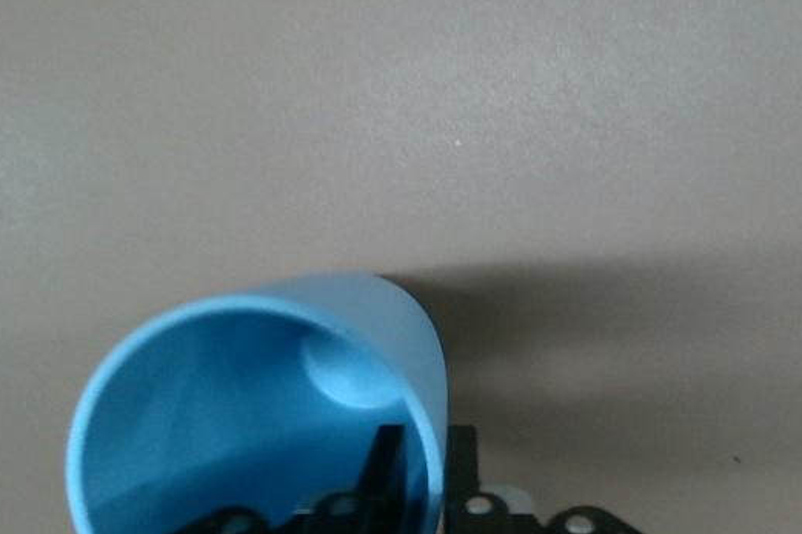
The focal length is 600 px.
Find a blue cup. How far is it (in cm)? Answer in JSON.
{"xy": [250, 399], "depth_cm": 18.8}
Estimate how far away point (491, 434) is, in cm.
22.0
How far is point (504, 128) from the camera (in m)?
0.207
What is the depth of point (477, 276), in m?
0.214
